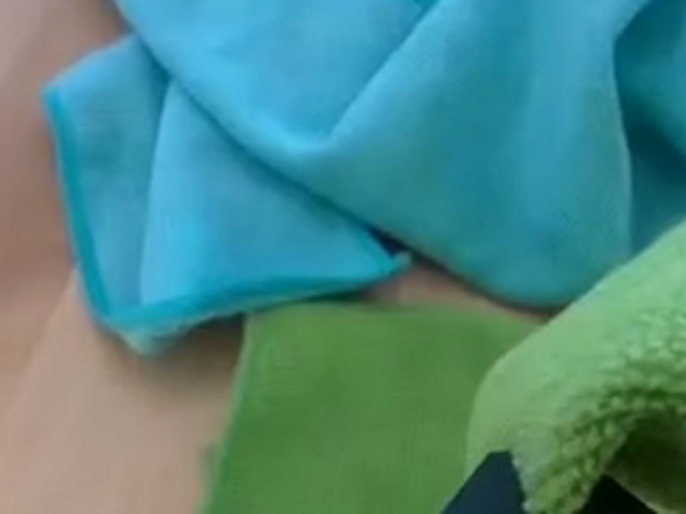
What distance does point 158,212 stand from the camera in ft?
0.907

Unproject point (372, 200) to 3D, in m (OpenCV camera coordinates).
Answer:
(0.010, -0.017, 0.281)

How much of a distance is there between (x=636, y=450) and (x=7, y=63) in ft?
0.924

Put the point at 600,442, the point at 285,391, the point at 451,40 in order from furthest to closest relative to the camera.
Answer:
the point at 451,40 → the point at 285,391 → the point at 600,442

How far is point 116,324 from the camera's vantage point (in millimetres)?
259

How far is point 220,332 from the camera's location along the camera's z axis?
27.5cm

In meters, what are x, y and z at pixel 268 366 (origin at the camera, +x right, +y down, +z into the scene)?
(-0.020, 0.031, 0.259)

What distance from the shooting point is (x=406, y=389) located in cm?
25.8

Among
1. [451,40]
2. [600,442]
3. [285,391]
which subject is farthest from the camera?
[451,40]

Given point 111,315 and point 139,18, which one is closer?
point 111,315

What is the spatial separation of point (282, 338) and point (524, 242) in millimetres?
79

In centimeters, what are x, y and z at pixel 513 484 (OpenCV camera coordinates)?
(1.7, 2.3, 9.0)

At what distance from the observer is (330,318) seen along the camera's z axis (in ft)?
0.873

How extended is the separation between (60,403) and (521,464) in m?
0.189

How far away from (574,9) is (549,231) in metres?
0.067

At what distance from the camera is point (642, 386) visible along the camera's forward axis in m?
0.091

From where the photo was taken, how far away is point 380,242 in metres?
0.287

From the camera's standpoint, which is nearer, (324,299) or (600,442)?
(600,442)

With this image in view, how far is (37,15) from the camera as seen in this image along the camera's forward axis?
1.107ft

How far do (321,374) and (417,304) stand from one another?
37mm

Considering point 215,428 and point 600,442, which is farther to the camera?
point 215,428

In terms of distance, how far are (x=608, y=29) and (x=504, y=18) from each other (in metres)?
0.033

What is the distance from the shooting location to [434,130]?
0.931ft
